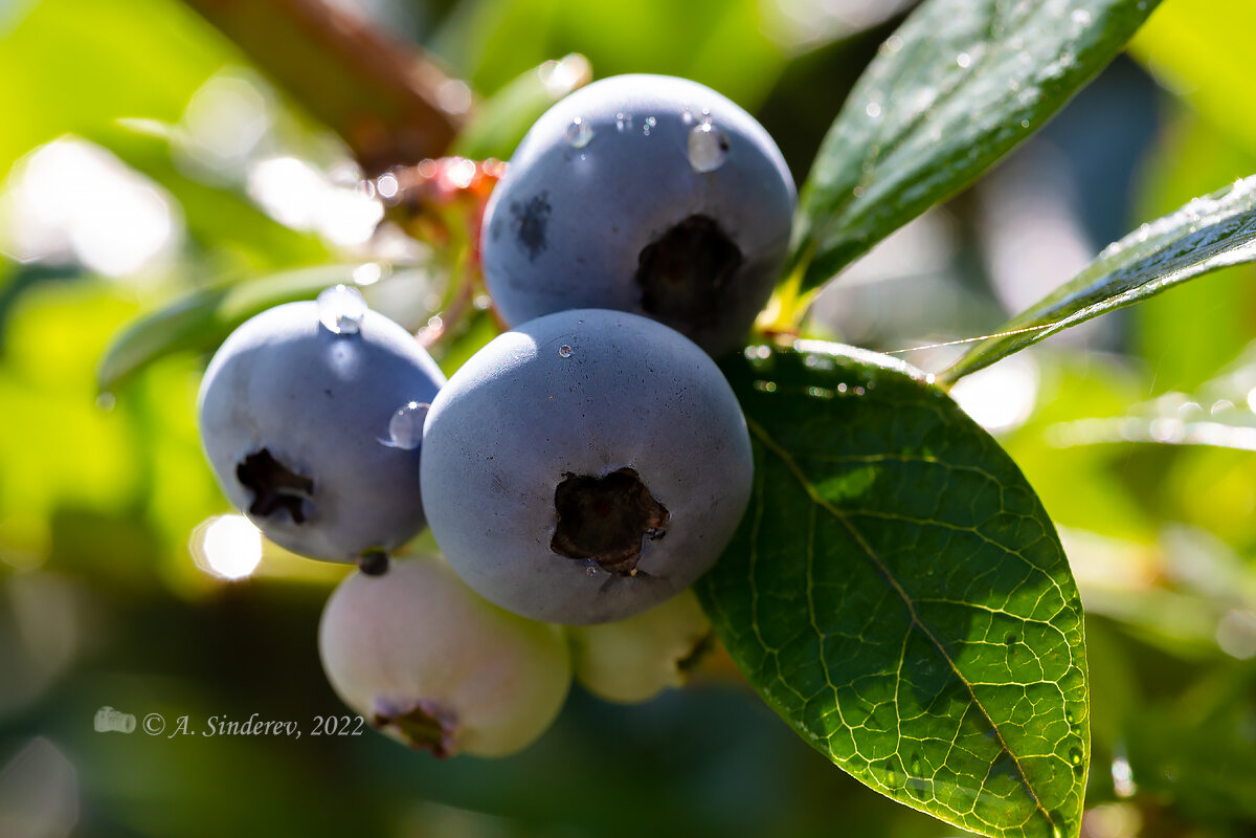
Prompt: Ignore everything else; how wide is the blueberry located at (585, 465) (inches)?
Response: 0.6 inches

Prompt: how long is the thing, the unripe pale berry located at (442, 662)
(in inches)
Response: 0.5 inches

